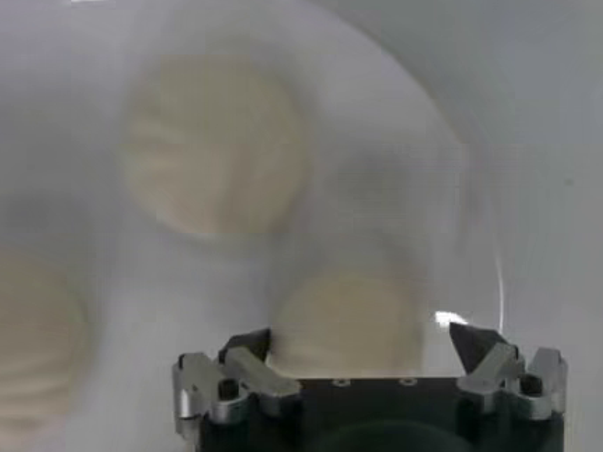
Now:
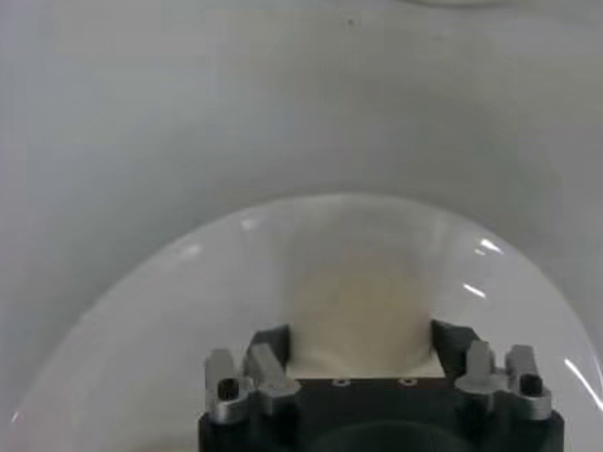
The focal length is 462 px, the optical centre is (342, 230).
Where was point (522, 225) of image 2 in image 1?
[416, 54]
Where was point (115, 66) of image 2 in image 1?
out of view
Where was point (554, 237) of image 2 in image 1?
[451, 73]
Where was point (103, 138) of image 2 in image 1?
out of view
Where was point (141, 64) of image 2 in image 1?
out of view
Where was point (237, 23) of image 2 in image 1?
out of view
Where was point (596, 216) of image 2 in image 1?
[496, 58]
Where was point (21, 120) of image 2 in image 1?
out of view
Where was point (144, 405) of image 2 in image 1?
out of view
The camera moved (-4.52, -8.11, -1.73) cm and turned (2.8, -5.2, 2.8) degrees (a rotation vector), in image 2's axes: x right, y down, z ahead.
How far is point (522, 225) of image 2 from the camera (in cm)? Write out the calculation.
In image 1: (416, 54)
Lens distortion: small
Corrected for the turn = (416, 54) rotated by (-2.8, 5.2, -2.8) degrees = (450, 72)
Parallax in y = 72 - 225 = -153 px
Pixels from centre = 72 - 230 = -158 px
Depth = (focal length * move down - pixels from centre * move ahead) / parallax = (462 * (-8.11) - (-158) * (-1.73)) / (-153) = (-3746.82 - 273.34) / (-153) = -4020.16 / (-153) = 26.3 cm
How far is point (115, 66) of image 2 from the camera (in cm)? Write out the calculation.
In image 1: out of view, so can't triangulate
Estimated depth ~ 21.4 cm
